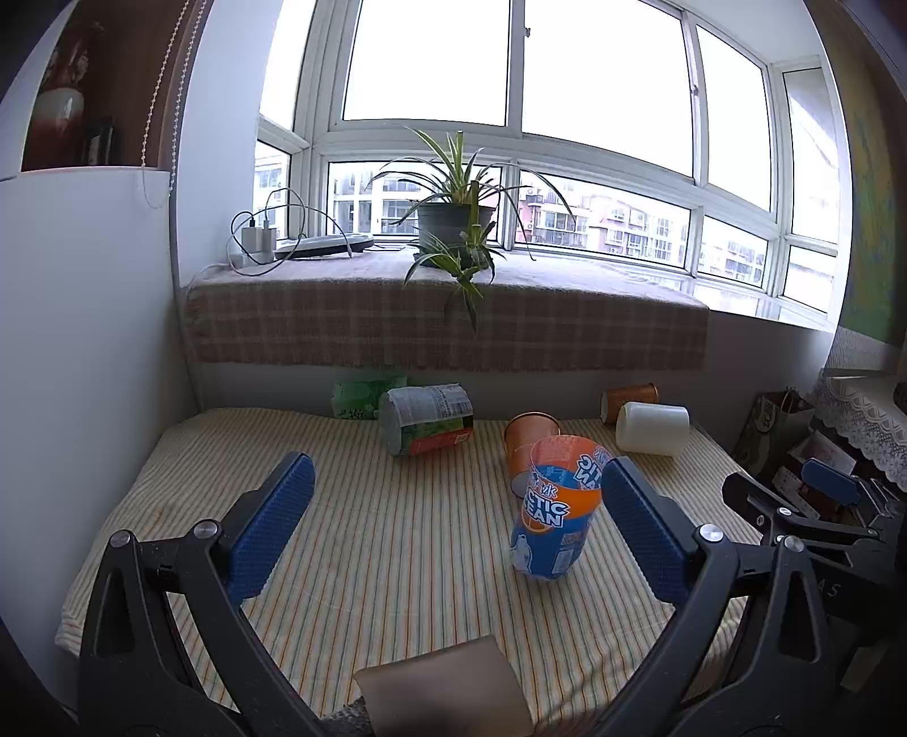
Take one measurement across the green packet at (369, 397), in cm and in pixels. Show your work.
Actual size ≈ 5.8 cm
Endpoints: (367, 380), (373, 419)
Apparent size = sqrt((373 - 367)^2 + (419 - 380)^2) = 39 px
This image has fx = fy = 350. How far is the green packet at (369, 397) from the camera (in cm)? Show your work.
Depth = focal length * actual size / apparent size = 350 * 5.8 / 39 = 52.1 cm
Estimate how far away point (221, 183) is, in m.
0.512
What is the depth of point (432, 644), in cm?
20.1
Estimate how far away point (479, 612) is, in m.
0.231
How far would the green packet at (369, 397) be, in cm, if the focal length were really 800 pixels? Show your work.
Depth = focal length * actual size / apparent size = 800 * 5.8 / 39 = 119.0 cm
